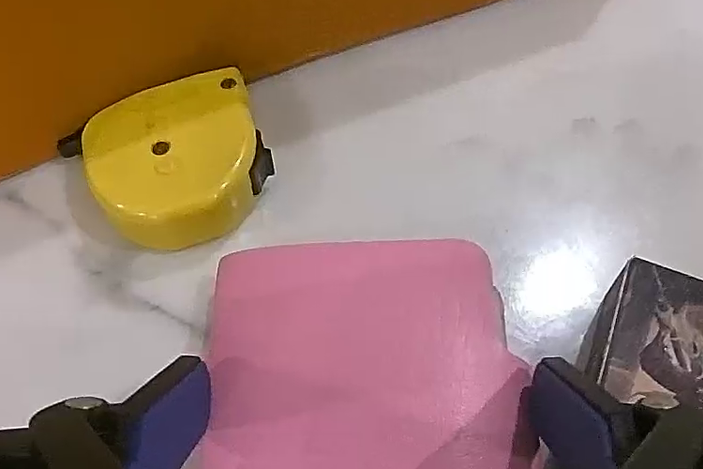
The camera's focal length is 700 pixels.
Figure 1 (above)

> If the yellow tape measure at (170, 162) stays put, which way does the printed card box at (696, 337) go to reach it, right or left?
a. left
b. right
a
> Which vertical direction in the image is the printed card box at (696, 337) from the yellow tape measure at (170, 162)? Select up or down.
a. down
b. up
a
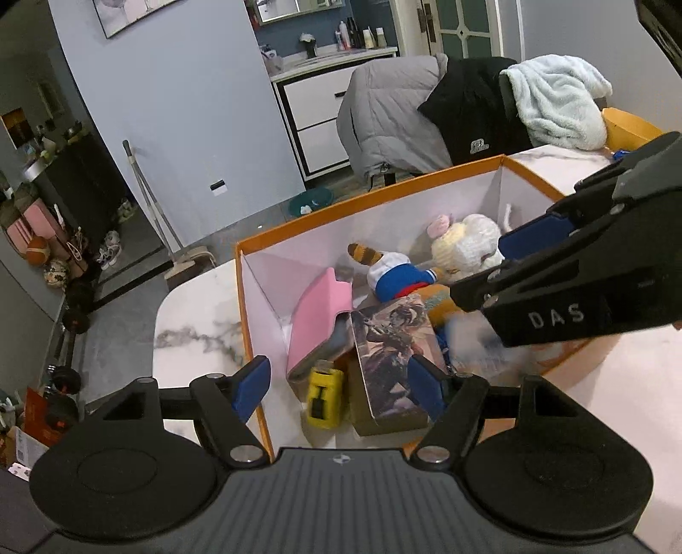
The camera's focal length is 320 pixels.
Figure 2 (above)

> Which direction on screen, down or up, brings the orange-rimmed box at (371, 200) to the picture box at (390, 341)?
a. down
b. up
a
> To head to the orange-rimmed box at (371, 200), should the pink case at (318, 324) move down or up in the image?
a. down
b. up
b
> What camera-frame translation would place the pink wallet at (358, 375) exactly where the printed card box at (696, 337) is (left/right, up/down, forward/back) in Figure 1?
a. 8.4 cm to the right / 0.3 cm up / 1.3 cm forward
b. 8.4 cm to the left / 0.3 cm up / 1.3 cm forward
a
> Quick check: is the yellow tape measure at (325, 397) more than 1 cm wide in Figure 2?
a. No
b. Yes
b
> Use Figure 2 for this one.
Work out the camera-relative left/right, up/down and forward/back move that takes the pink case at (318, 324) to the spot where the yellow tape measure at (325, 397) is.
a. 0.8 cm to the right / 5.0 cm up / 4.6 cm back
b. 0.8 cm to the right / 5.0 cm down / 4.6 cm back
b
